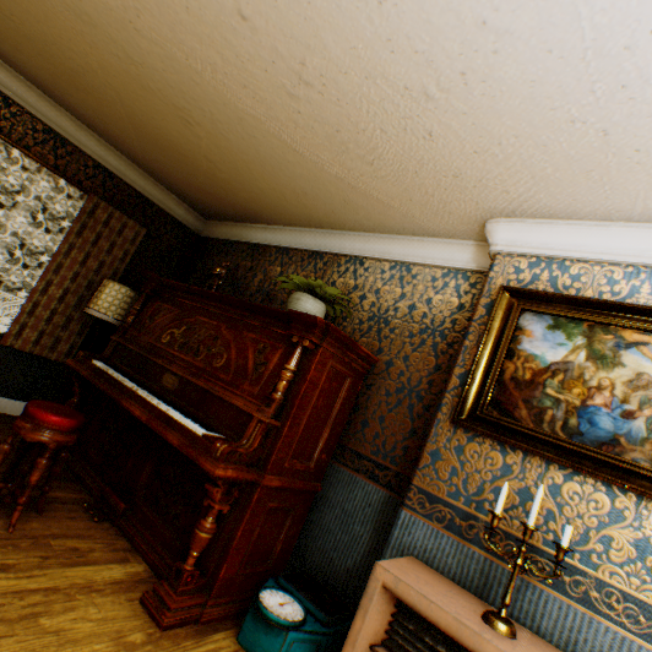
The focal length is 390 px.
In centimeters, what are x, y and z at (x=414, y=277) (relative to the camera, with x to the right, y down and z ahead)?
(81, -44, 353)

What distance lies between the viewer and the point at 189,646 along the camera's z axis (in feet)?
7.11

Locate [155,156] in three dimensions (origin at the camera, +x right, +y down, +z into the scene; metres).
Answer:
(-1.86, -1.85, 4.35)

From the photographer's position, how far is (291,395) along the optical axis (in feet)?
8.99

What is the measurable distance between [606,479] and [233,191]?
409 cm

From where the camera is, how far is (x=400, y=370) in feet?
10.6

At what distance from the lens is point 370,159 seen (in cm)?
281

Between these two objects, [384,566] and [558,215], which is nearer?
[384,566]

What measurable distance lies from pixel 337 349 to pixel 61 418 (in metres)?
1.91

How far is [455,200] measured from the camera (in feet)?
9.25

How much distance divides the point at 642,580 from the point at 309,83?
314 centimetres

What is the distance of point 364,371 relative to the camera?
10.6ft

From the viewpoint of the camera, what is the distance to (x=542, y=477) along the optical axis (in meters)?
2.14

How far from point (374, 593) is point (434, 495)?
727 millimetres

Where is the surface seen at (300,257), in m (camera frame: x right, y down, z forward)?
(-0.28, -0.77, 4.46)

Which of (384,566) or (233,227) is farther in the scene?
(233,227)

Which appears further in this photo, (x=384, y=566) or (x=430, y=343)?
(x=430, y=343)

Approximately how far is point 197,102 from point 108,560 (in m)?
3.34

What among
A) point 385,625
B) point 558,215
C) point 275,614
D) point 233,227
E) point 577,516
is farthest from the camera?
point 233,227

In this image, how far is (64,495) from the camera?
3219 mm

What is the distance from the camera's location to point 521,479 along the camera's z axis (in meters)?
2.19

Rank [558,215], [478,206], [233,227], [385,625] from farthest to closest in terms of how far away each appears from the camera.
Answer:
[233,227]
[478,206]
[558,215]
[385,625]

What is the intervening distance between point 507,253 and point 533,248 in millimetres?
172
